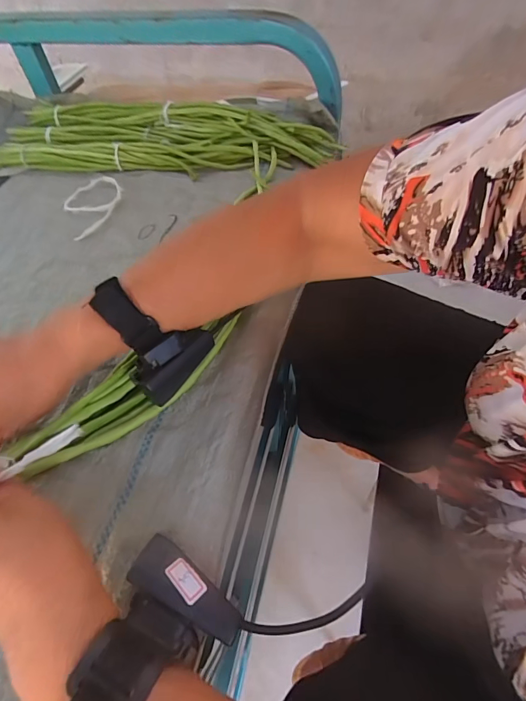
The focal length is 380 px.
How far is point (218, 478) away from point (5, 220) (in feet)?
1.53

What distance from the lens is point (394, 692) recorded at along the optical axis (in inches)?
18.50

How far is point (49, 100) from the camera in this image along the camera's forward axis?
0.66 metres

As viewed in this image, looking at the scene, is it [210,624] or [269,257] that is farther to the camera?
[269,257]

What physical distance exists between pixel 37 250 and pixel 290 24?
1.460ft

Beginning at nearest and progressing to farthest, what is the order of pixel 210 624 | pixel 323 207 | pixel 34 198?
1. pixel 210 624
2. pixel 323 207
3. pixel 34 198

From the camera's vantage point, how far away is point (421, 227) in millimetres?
236

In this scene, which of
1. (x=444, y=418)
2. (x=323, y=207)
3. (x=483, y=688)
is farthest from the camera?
(x=444, y=418)

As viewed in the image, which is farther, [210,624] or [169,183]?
[169,183]

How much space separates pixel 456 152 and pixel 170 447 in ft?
0.90

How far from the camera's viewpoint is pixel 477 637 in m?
0.50

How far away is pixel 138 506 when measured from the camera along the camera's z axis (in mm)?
277

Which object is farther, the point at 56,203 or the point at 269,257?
the point at 56,203

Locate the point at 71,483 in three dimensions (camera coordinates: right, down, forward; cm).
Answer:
(-14.7, 10.1, 29.4)

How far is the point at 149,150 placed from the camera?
0.53 meters

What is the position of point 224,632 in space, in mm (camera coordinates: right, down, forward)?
(-21, 156, 213)

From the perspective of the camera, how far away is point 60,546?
0.21 metres

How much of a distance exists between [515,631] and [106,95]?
97.4cm

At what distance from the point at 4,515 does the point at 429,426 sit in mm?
576

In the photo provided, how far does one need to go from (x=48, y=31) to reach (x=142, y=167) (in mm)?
269

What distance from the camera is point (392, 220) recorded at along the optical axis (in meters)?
0.24

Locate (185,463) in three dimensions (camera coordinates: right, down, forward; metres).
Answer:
(-0.058, 0.086, 0.292)

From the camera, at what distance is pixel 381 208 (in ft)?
0.80
